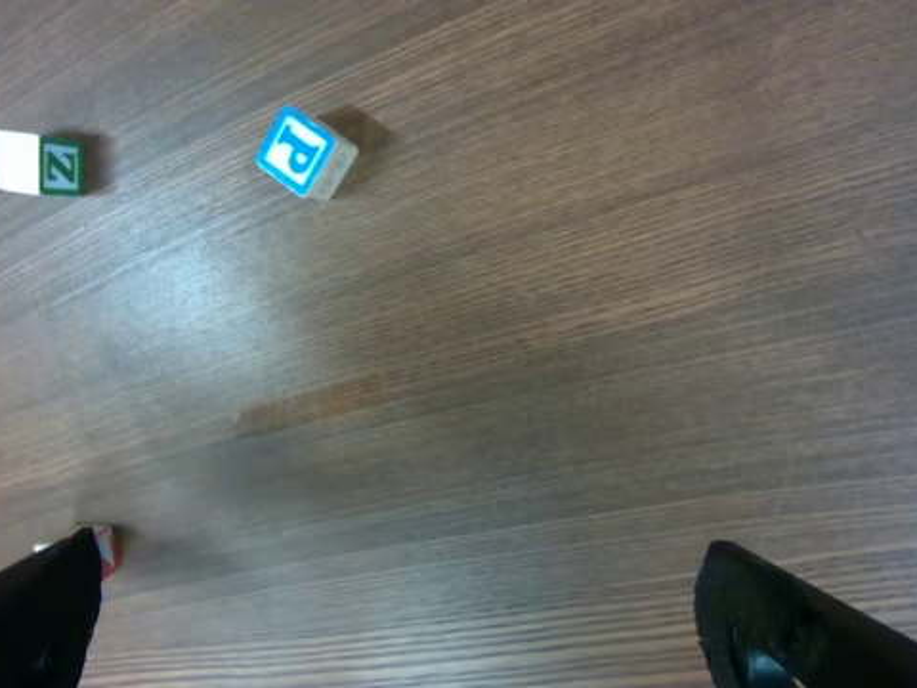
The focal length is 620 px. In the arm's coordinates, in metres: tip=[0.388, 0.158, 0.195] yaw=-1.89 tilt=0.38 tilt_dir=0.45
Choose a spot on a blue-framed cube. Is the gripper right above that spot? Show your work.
Blue-framed cube: pixel (304, 155)
Where the gripper would land: (516, 351)
Gap right in the picture ≈ -0.092 m
Gap up in the picture ≈ 0.087 m
Picture right, in the arm's axes = (cos(yaw), sin(yaw)) = (cos(-1.89), sin(-1.89)) = (-0.314, -0.949)
Picture up, in the arm's axes = (-sin(yaw), cos(yaw)) = (0.949, -0.314)
Move = gap right × picture right + gap up × picture up = -0.092 × (-0.314, -0.949) + 0.087 × (0.949, -0.314) = (0.111, 0.060) m
Goal = tip + move = (0.388, 0.158) + (0.111, 0.060) = (0.499, 0.218) m
Length of the move = √(0.111² + 0.060²) = 0.126 m
Lined up (within 0.02 m)? 0.126 ≥ 0.02, so no
